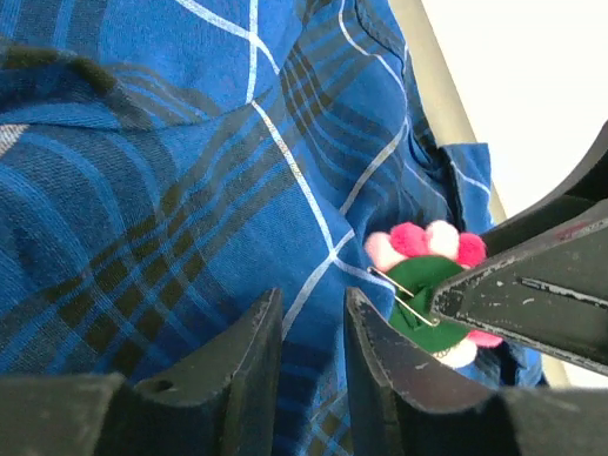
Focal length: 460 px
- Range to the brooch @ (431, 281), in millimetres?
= 187
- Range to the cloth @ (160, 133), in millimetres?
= 109
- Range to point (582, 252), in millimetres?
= 168
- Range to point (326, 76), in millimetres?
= 216
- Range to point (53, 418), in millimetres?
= 33
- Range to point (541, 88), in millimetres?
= 423
